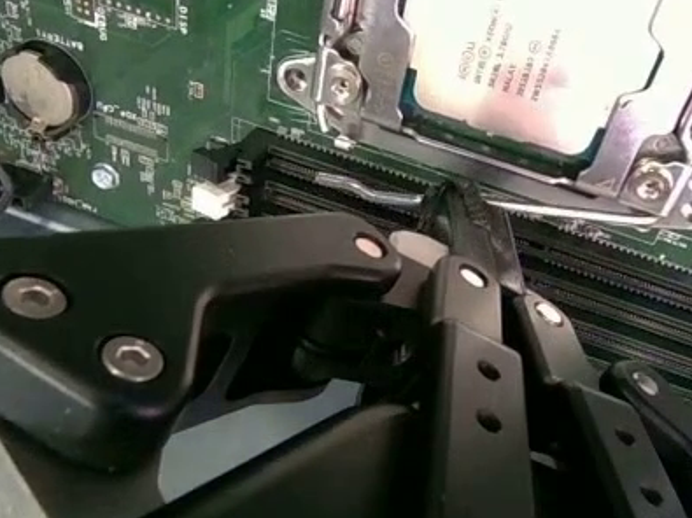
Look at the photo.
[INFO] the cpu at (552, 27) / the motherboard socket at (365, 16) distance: 3.8 centimetres.
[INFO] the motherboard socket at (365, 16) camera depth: 14.2 centimetres.
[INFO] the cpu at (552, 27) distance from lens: 12.8 centimetres.
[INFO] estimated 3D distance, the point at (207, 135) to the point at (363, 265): 8.7 centimetres.
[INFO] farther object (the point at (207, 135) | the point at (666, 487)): The point at (207, 135).
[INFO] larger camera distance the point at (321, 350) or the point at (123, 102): The point at (123, 102).
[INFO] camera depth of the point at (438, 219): 14.8 centimetres.
